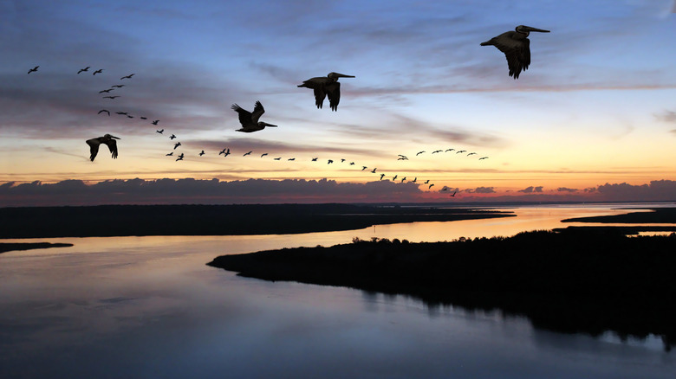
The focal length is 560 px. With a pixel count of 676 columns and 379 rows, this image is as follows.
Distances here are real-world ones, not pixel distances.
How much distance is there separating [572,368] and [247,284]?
27.4m

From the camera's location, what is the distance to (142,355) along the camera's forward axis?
2702 cm

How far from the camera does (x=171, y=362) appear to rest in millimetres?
25875

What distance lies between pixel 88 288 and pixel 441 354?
29.3 meters

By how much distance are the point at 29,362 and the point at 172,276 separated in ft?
76.2

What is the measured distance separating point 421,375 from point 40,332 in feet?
68.8

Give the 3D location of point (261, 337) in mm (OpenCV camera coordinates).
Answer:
(-4129, 7955, 30172)

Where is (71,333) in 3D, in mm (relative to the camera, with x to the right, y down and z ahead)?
(-14569, 7889, 30641)

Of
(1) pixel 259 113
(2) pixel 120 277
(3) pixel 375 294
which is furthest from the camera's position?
(2) pixel 120 277

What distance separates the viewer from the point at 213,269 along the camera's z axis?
174 ft

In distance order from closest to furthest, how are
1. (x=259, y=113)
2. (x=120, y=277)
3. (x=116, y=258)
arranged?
1. (x=259, y=113)
2. (x=120, y=277)
3. (x=116, y=258)

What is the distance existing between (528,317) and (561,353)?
22.1 feet

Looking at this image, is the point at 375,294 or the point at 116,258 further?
the point at 116,258

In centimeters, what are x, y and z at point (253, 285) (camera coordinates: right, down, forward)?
(-678, 769, 4500)

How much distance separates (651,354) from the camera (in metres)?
25.9

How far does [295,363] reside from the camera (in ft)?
84.8

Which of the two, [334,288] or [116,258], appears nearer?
[334,288]

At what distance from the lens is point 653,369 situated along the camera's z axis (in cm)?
2402

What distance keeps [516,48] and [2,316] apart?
118 feet

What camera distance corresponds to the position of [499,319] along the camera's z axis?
107 feet

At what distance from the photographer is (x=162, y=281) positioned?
46.5 m

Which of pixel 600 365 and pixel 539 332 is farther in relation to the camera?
pixel 539 332

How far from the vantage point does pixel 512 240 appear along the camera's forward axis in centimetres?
4625
